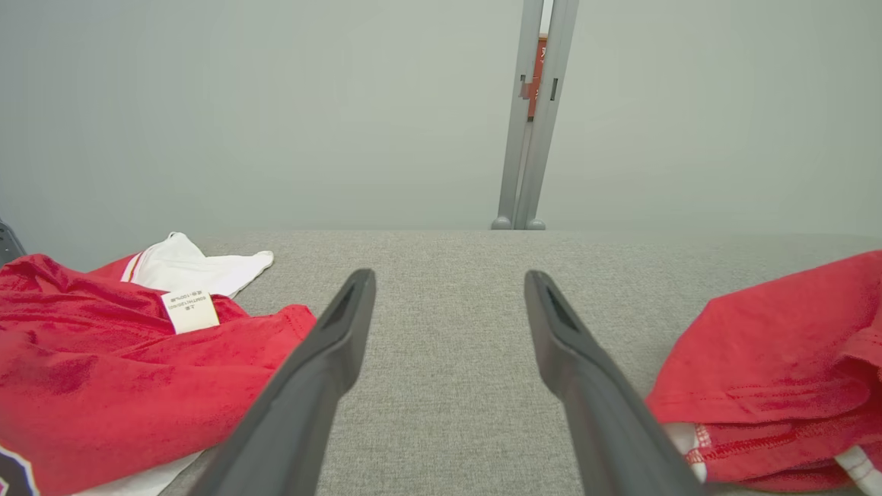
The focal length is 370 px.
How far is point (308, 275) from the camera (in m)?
0.334
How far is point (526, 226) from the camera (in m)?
0.751
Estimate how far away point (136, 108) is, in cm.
59.9
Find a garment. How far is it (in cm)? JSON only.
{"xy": [788, 396], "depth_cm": 17.7}
